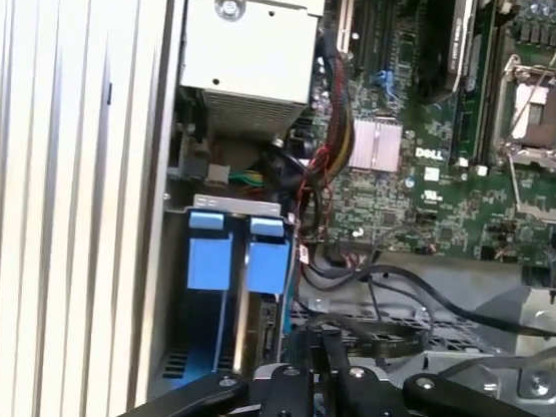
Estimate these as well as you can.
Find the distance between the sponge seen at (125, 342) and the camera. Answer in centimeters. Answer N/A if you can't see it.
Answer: N/A
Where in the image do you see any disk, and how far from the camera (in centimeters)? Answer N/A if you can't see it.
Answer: (209, 264), 20.3 cm
